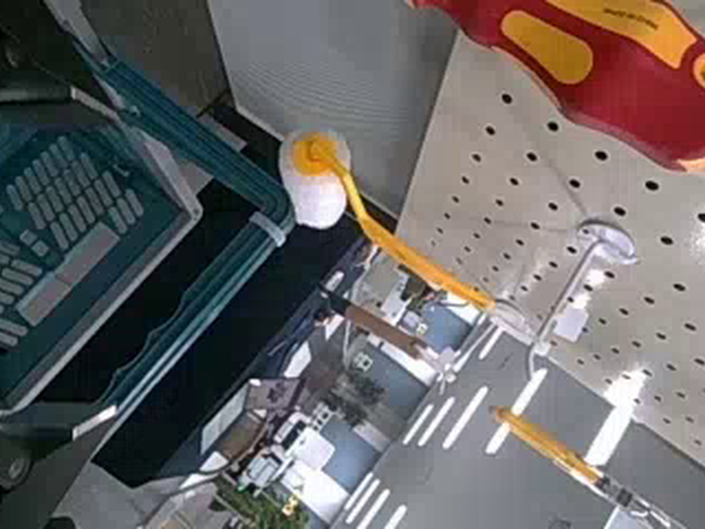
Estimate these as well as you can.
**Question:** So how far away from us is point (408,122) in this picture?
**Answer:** 38.4 cm

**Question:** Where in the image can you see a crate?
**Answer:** (49,232)

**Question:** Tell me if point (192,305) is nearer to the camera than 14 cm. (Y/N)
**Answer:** N

